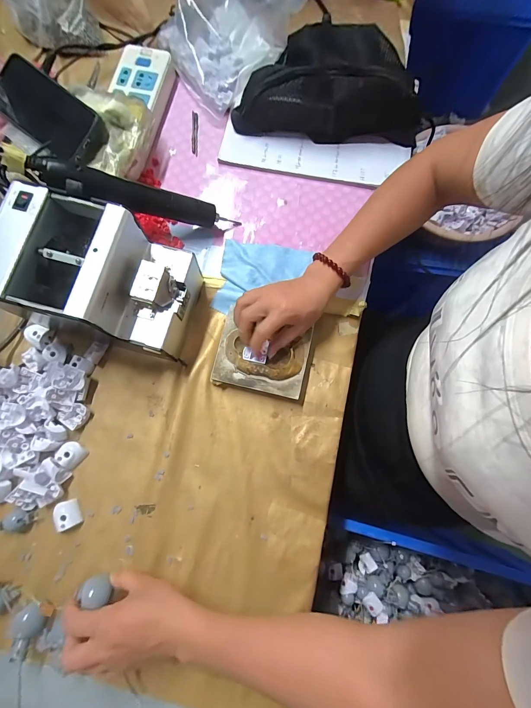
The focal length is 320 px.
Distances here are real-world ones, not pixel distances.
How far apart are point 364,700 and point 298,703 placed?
0.057 m

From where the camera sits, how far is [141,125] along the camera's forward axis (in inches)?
18.60

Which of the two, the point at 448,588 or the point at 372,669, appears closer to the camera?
the point at 372,669

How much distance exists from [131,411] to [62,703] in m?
0.329

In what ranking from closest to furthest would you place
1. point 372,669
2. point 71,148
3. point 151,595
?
1. point 372,669
2. point 151,595
3. point 71,148

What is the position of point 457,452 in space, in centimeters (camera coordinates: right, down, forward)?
(14.9, 7.6, 25.2)

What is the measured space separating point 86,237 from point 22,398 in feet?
0.735

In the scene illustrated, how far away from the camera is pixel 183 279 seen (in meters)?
0.407

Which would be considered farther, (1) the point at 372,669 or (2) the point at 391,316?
(2) the point at 391,316

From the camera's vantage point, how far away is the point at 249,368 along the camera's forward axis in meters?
0.416

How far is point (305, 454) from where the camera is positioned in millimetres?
424

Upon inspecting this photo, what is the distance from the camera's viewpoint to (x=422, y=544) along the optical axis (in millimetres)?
551

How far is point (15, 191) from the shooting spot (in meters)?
0.340

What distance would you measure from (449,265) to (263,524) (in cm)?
88.4

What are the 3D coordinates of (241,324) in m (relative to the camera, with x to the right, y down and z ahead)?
(-0.028, -0.036, 0.391)

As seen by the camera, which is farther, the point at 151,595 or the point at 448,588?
the point at 448,588

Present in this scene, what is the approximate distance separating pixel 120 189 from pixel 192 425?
31.0 cm

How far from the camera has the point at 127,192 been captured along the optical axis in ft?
1.325

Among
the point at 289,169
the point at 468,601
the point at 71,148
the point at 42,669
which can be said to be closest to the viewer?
the point at 42,669

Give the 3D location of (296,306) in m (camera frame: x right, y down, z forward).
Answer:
(0.036, -0.056, 0.379)

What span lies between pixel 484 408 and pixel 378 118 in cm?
47.3

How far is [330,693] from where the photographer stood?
0.262 meters

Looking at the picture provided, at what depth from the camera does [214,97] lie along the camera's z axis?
1.816 feet
